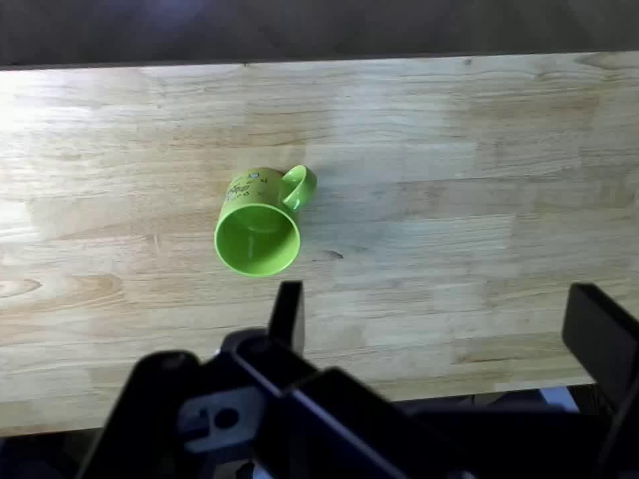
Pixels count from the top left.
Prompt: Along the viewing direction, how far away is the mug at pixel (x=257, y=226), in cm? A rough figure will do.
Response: Approximately 58 centimeters

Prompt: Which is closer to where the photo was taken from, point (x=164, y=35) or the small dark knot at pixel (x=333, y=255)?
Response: The small dark knot at pixel (x=333, y=255)

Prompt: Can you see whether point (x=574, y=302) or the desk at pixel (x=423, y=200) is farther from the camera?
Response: The desk at pixel (x=423, y=200)

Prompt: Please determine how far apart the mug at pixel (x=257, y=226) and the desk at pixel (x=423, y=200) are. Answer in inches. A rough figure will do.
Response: Approximately 8 inches

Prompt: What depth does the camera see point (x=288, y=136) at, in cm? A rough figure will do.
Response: Approximately 54 centimeters

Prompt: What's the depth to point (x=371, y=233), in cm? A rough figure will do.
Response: Approximately 61 centimeters

